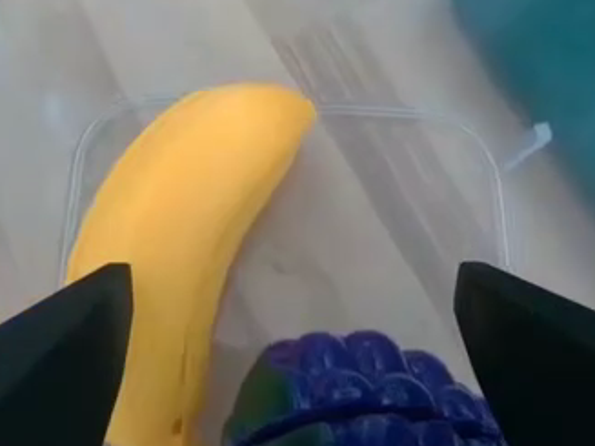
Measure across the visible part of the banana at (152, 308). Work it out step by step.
Actual span ≈ 8.0 cm
Opposite edges: (109, 443), (225, 86)
Span in the image = sqrt((225 - 109)^2 + (443 - 86)^2) = 375 px
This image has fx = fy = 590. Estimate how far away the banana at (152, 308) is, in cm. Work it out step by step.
Distance = focal length * actual span / span in the image = 590 * 8.0 / 375 = 12.6 cm
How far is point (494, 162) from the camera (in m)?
0.169
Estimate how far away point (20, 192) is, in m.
0.160
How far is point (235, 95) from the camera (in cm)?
13.5
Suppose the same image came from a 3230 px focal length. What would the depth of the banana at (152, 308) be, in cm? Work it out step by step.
Distance = focal length * actual span / span in the image = 3230 * 8.0 / 375 = 68.9 cm
